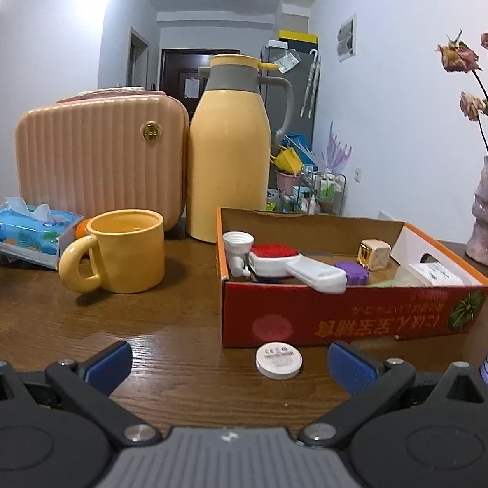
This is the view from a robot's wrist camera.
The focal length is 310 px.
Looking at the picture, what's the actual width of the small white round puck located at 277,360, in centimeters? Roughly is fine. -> Roughly 4 centimeters
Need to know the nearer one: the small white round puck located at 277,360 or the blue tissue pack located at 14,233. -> The small white round puck
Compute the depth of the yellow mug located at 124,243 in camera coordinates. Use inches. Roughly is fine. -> Roughly 13 inches
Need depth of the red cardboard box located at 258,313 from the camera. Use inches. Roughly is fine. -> Roughly 10 inches
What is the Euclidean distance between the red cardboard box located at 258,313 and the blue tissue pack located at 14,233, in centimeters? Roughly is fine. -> Roughly 36 centimeters
